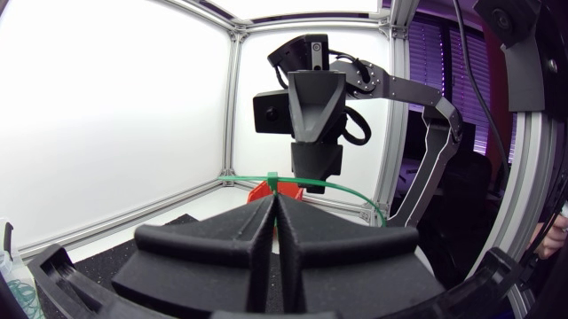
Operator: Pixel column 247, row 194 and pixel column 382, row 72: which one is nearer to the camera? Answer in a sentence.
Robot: When pixel column 247, row 194 and pixel column 382, row 72 are compared by distance to the camera, the closer is pixel column 382, row 72.
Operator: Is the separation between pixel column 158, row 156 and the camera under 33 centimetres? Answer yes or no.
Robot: No.
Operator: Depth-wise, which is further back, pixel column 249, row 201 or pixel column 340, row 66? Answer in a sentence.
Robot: Measured from the camera, the farther of pixel column 249, row 201 and pixel column 340, row 66 is pixel column 249, row 201.
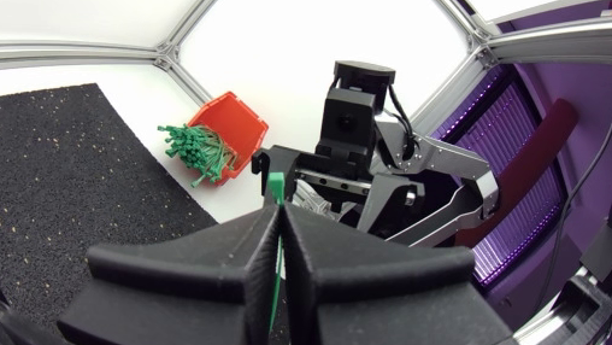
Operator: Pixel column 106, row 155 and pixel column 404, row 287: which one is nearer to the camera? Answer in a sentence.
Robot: When pixel column 106, row 155 and pixel column 404, row 287 are compared by distance to the camera, the closer is pixel column 404, row 287.
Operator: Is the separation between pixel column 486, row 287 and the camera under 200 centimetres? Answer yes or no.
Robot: No.
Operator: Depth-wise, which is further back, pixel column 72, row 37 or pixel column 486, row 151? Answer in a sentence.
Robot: Measured from the camera, the farther of pixel column 72, row 37 and pixel column 486, row 151 is pixel column 486, row 151.
